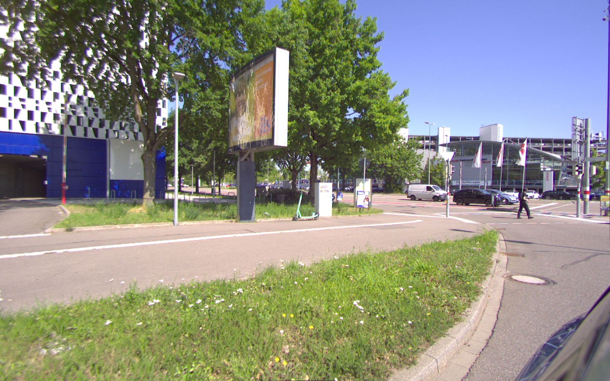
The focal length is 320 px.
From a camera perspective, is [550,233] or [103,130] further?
[103,130]

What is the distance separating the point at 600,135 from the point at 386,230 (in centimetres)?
2397

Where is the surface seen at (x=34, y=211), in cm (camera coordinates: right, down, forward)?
(-1207, 109, 1431)

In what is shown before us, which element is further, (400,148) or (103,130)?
(400,148)

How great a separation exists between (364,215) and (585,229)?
867cm

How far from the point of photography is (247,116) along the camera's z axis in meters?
11.1

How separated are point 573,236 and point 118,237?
13.8 m

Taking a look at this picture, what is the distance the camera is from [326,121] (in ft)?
57.8

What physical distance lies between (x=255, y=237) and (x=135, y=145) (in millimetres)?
16139

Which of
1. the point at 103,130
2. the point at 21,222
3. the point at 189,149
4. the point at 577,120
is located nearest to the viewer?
the point at 21,222

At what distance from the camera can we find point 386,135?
2239cm

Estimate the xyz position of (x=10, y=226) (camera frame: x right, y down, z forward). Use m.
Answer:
(-8.67, 1.15, 9.44)

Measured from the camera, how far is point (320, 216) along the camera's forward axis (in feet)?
44.8

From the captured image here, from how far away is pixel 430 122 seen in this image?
145 feet

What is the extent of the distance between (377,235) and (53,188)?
25.1 metres

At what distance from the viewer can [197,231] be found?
8.91 m

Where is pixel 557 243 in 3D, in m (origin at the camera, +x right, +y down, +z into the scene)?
(7.31, 1.56, 9.00)

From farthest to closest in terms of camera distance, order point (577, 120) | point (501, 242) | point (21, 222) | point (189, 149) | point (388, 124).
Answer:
point (189, 149)
point (577, 120)
point (388, 124)
point (21, 222)
point (501, 242)

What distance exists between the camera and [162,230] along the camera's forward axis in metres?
9.13

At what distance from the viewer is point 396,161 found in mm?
60788

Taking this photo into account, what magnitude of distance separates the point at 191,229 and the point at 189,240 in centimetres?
174

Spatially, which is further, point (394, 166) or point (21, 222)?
point (394, 166)

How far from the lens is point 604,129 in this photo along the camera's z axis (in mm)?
26389
